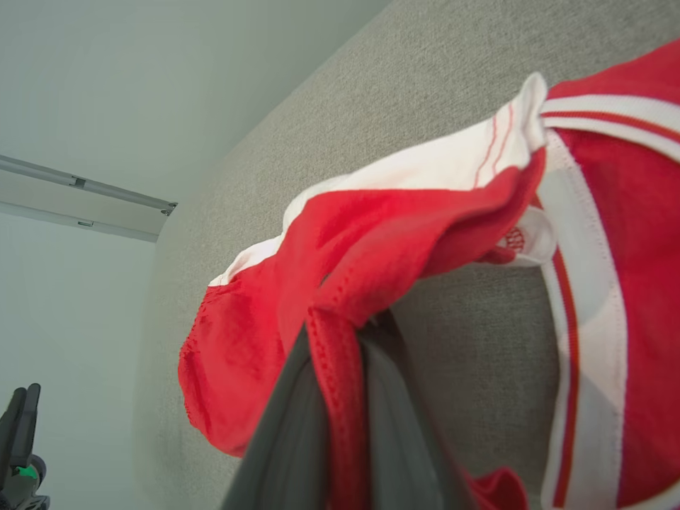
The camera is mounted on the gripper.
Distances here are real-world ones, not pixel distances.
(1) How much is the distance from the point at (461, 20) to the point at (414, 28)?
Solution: 3.2 cm
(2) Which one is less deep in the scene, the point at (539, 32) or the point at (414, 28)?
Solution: the point at (539, 32)
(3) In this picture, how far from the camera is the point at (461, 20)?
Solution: 17.0 cm
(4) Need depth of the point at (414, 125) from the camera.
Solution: 18.4 cm
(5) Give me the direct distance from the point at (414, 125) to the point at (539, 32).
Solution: 6.5 cm
